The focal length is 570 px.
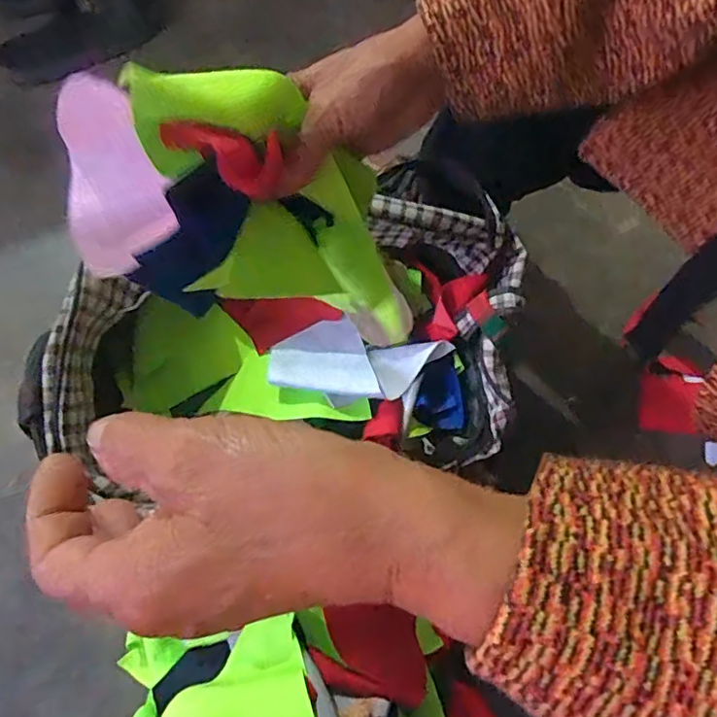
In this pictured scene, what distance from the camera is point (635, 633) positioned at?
0.445ft

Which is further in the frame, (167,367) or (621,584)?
(167,367)

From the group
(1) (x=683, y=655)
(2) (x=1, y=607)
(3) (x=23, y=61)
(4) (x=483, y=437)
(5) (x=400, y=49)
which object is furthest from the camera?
(3) (x=23, y=61)

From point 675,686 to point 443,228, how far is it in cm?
47.2

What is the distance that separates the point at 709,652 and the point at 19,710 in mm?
643

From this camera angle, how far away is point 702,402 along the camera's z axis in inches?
14.16

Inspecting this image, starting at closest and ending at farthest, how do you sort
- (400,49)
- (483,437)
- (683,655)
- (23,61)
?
(683,655) → (400,49) → (483,437) → (23,61)

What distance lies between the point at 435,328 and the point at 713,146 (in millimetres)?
308

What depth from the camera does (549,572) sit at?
5.51 inches

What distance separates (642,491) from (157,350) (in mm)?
553

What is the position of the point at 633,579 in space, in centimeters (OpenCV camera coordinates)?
(6.7, 5.4, 14.1)

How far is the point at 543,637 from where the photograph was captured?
13.6cm

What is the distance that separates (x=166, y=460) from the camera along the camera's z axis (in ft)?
0.500

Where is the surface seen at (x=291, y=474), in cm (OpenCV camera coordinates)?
(-1.7, 2.9, 14.4)

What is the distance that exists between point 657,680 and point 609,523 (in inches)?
1.43

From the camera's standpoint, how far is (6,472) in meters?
0.682

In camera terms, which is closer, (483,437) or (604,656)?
(604,656)

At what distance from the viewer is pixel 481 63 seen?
317mm

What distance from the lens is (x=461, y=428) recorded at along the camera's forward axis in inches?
23.18

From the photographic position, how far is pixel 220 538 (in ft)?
0.477

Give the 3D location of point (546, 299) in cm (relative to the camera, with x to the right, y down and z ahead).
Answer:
(24.8, -7.7, 75.7)

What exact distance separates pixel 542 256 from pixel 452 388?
0.982 feet

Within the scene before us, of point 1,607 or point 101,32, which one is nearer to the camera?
point 1,607
